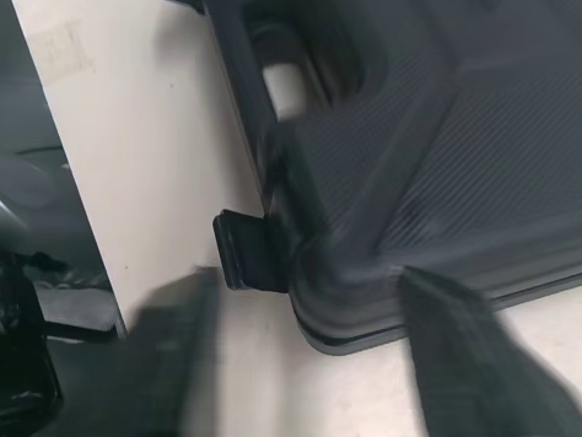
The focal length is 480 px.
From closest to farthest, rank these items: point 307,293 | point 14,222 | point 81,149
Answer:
point 307,293, point 81,149, point 14,222

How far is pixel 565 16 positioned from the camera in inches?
7.03

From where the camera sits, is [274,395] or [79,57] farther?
[79,57]

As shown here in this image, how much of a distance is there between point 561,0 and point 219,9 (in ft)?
0.44

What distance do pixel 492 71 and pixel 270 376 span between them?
13.2cm

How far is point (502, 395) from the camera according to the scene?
61 mm

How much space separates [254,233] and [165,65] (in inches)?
5.58

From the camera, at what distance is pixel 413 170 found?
14.8 cm

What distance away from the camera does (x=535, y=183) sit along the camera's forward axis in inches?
5.79

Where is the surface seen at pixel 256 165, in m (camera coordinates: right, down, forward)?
(-0.013, -0.019, 0.169)

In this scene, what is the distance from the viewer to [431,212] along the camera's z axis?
0.465 feet

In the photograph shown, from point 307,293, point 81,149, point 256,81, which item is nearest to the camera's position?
point 307,293

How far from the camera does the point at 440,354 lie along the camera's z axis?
2.95 inches

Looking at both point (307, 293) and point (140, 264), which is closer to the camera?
point (307, 293)

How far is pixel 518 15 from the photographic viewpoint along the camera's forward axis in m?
0.18

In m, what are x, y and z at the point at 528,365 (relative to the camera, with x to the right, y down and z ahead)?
(0.032, 0.020, 0.065)

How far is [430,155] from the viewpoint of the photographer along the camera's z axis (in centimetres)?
15.0

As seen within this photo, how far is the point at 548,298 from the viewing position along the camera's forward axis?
0.586 feet

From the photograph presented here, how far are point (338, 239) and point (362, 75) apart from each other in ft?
0.22

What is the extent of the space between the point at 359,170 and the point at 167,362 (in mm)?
100

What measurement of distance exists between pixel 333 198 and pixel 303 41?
0.396 feet

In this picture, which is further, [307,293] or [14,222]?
[14,222]

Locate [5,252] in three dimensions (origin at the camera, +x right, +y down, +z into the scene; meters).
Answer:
(-0.203, 0.024, 0.332)
